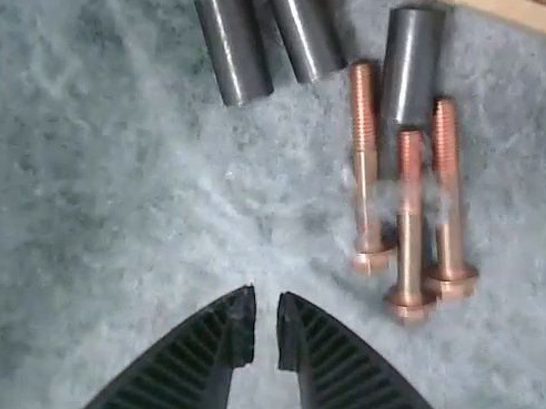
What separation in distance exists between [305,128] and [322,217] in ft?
0.120

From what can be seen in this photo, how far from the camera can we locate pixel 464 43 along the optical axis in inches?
6.93

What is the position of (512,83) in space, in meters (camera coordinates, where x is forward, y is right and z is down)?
(0.179, 0.085, -0.043)

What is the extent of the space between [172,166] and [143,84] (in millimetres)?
32

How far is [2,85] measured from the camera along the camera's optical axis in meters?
0.193

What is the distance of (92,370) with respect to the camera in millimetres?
230

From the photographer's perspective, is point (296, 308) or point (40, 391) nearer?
point (296, 308)

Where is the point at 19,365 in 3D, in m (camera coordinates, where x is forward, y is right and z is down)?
(0.232, -0.115, 0.073)

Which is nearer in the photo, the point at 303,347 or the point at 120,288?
the point at 303,347

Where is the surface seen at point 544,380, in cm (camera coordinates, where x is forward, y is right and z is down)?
(21.6, 11.9, 7.7)

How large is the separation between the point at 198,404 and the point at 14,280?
160mm

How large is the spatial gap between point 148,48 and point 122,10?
1.5 centimetres

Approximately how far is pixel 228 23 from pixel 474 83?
0.291 feet

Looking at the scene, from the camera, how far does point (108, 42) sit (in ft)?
0.607

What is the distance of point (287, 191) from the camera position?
0.198m

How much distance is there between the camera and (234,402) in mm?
230

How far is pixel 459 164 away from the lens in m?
0.188

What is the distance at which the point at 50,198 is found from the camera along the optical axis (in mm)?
206

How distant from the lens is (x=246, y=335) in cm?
11.5

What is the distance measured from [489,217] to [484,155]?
0.083 ft
